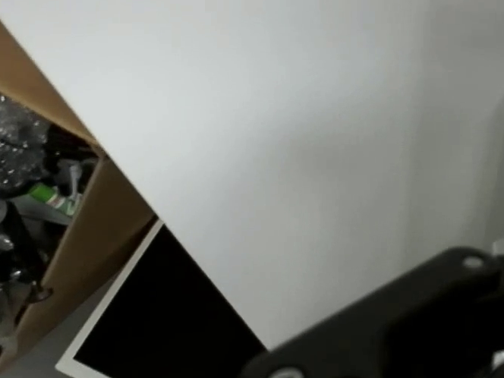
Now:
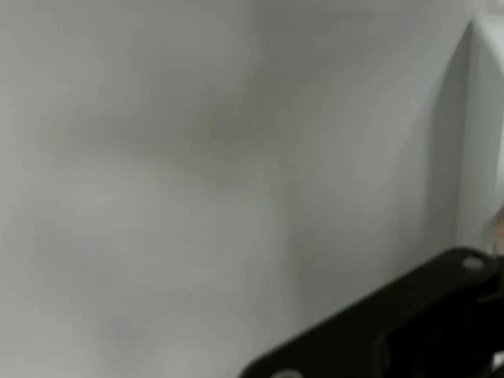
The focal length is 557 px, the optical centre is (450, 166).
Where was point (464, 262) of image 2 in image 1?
on the gripper
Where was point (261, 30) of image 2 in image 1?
[430, 19]
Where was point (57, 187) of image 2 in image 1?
[291, 95]
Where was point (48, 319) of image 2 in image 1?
[257, 182]
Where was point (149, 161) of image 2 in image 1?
[346, 88]
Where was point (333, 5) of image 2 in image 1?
[474, 10]
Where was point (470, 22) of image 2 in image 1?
out of view
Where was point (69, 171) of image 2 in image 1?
[301, 86]
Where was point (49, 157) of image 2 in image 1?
[293, 76]
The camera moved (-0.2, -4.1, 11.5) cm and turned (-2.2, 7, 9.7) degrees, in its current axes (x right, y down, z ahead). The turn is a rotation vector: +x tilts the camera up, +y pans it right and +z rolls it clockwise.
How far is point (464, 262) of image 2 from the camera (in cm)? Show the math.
Match in image 1: it moves with the camera, so can't triangulate
Estimated depth: about 11.9 cm
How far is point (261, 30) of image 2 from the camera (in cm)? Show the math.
Match in image 1: (430, 19)
Lens distortion: small
Without the rotation = (430, 19) rotated by (2.2, -7, -9.7) degrees = (334, 5)
Shift in x = 334 - 261 = 73 px
Pixels from centre = 334 - 450 = -116 px
Depth = (focal length * move right - pixels from centre * move ahead) / shift = (557 * (-0.2) - (-116) * 11.5) / 73 = (-111.4 - (-1334)) / 73 = 1222.6 / 73 = 16.7 cm
